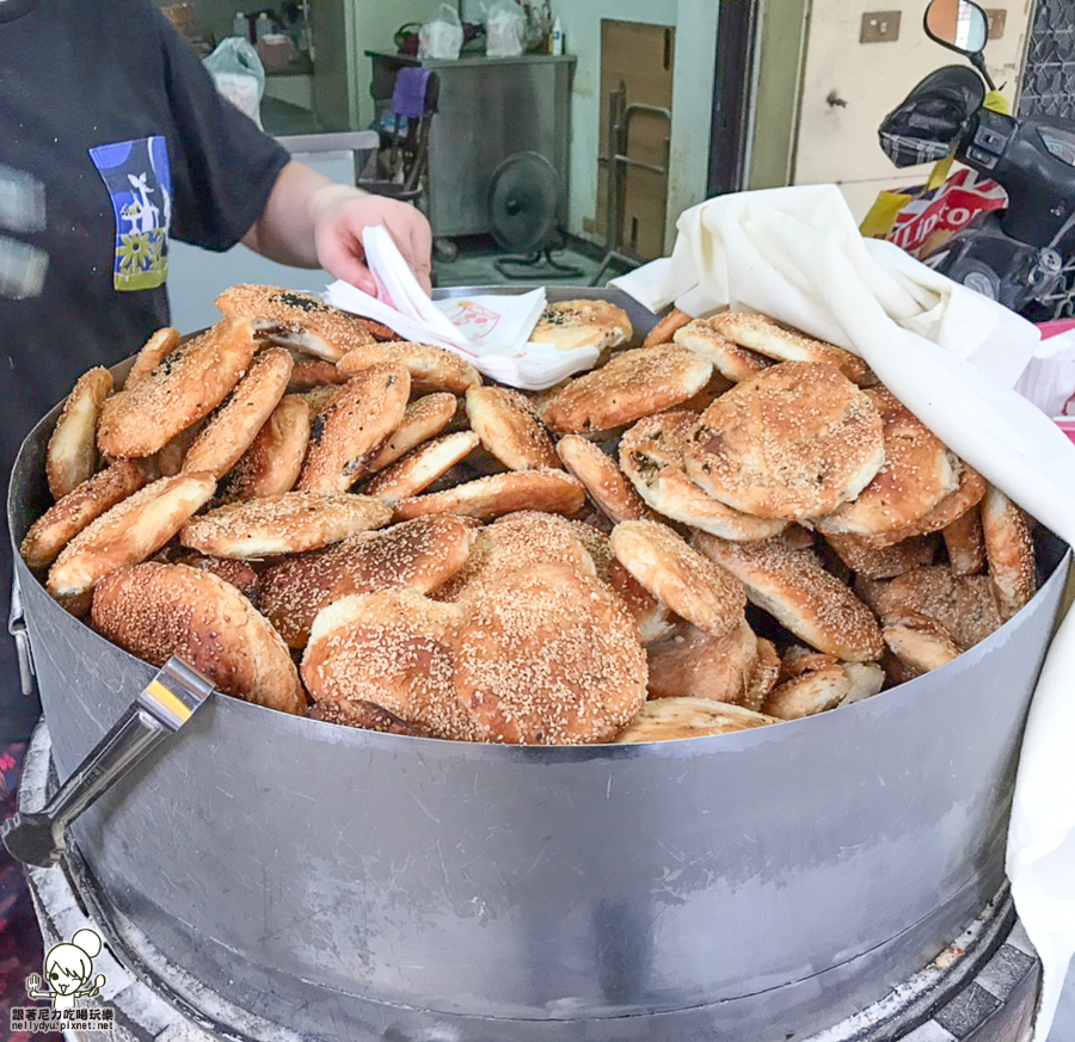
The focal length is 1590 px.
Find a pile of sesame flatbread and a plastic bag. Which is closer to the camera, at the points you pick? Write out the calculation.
Pile of sesame flatbread: at (523, 529), depth: about 103.8 cm
Plastic bag: at (239, 75), depth: about 281.9 cm
Comparison: 103.8 < 281.9
Closer: pile of sesame flatbread
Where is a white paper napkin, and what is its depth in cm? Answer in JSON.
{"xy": [461, 321], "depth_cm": 137.2}
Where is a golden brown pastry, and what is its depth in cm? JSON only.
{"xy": [363, 569], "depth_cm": 99.2}
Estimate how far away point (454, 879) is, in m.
0.907
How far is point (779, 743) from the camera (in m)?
0.888
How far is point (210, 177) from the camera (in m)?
1.540
